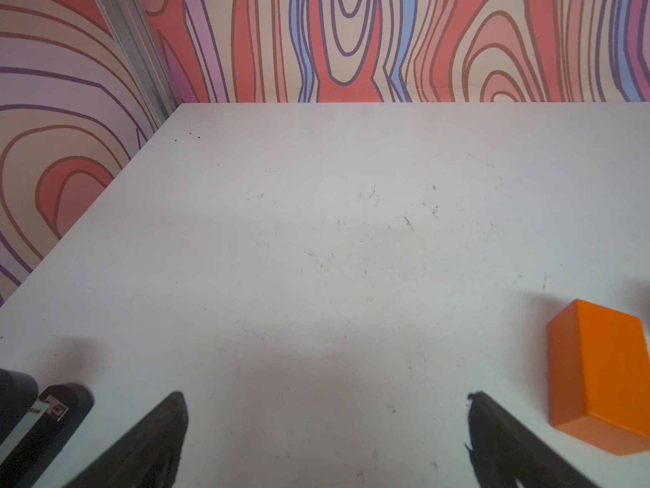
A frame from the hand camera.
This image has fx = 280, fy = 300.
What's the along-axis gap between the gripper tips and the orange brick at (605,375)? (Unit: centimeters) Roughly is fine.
3cm

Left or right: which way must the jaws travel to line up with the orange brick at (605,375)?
Right

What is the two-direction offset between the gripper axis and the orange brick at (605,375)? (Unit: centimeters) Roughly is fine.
Right by 13cm and down by 2cm

